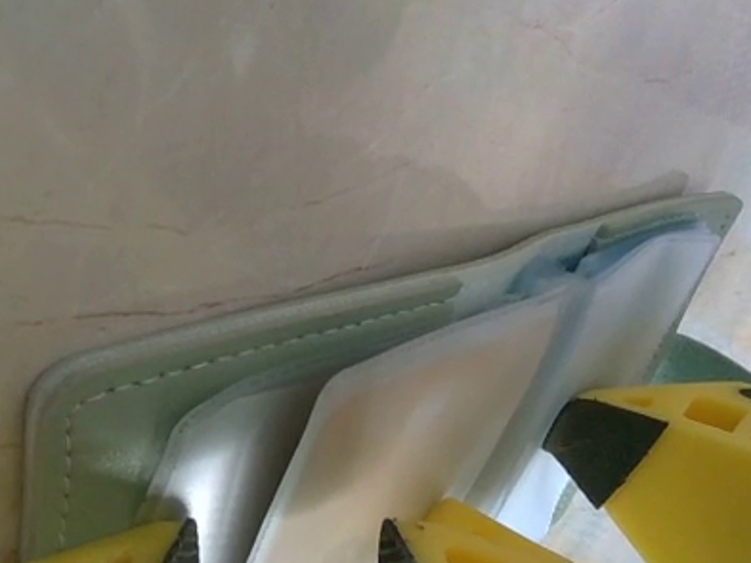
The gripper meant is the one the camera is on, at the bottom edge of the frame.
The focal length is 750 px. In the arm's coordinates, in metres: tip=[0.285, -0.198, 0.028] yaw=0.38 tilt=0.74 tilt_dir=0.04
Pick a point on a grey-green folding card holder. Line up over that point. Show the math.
Grey-green folding card holder: pixel (104, 411)
Going straight down, the gripper lands at: (257, 527)
Gap right in the picture ≈ -0.014 m
Gap up in the picture ≈ 0.029 m
Picture right, in the arm's axes = (cos(yaw), sin(yaw)) = (cos(0.38), sin(0.38)) = (0.929, 0.371)
Picture up, in the arm's axes = (-sin(yaw), cos(yaw)) = (-0.371, 0.929)
Move = gap right × picture right + gap up × picture up = -0.014 × (0.929, 0.371) + 0.029 × (-0.371, 0.929) = (-0.024, 0.022) m
New position = tip + move = (0.285, -0.198) + (-0.024, 0.022) = (0.261, -0.176) m
Length of the move = √((-0.024)² + 0.022²) = 0.033 m
Lined up to begin with (within 0.02 m)? 0.033 ≥ 0.02, so no
